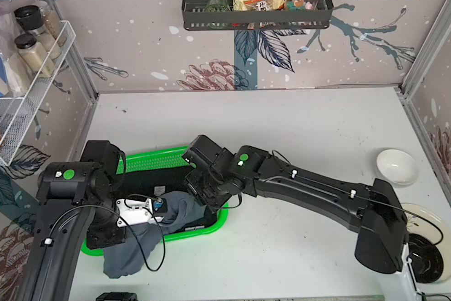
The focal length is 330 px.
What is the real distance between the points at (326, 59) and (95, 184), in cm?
95.8
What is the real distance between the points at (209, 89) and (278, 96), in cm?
26.3
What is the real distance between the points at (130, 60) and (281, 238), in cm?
77.5
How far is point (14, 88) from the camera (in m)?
0.711
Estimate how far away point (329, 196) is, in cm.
51.5
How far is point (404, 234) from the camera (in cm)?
53.0
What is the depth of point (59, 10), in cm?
100.5
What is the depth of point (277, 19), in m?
0.905
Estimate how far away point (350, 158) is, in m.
1.038
